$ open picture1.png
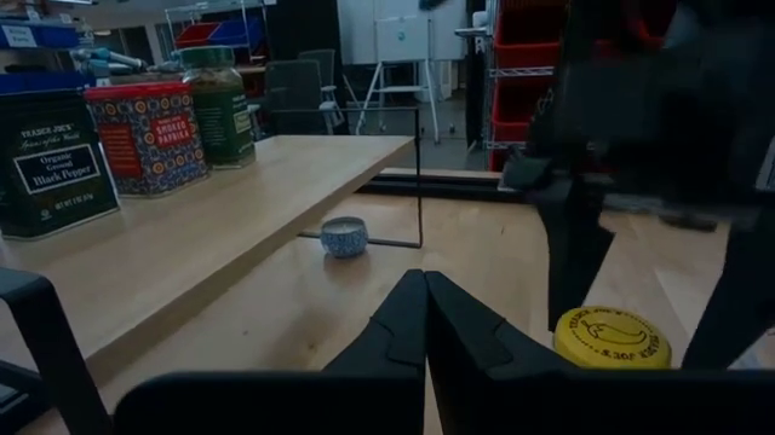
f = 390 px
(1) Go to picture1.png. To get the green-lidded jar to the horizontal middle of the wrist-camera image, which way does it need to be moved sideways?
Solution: Right.
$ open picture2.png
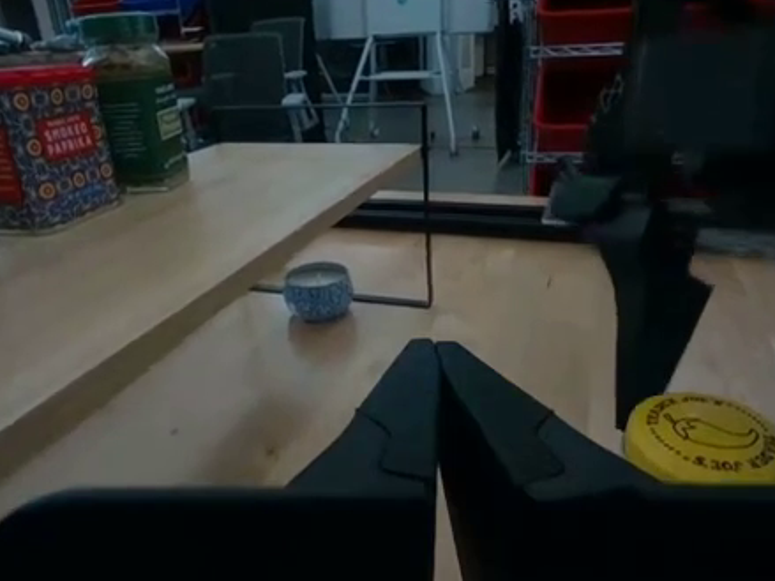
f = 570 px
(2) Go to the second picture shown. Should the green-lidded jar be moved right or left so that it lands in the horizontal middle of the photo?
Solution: Right.
